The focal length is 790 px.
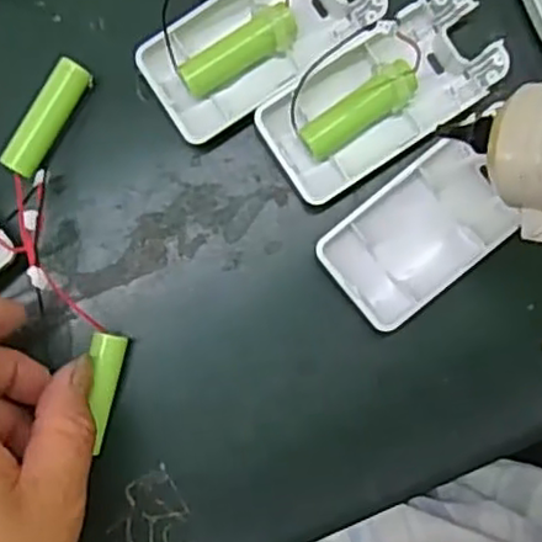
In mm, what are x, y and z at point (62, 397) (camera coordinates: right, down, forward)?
(-77, 47, 286)

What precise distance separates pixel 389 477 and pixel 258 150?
143 millimetres

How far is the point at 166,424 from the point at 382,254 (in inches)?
4.41

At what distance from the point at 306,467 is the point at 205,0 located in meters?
0.191

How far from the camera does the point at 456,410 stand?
321mm

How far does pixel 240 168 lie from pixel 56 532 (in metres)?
0.158

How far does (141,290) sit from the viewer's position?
0.323 metres

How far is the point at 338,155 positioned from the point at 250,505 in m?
0.147

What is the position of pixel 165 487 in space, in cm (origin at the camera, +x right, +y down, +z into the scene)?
(-4.4, 8.9, 31.9)

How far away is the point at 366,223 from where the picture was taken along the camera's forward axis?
0.320m

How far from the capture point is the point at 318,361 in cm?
32.3

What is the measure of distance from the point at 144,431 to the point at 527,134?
185mm

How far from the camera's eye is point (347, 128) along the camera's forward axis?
31.3 cm

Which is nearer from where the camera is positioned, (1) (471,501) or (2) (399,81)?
(2) (399,81)

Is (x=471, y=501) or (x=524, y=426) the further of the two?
(x=471, y=501)

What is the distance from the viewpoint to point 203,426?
1.055 feet

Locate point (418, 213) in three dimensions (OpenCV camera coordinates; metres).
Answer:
(0.059, -0.022, 0.320)

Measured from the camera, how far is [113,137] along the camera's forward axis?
32.7cm

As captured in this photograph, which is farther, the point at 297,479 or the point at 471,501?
the point at 471,501

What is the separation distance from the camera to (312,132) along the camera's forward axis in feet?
1.027

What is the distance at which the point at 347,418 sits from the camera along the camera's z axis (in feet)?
1.053
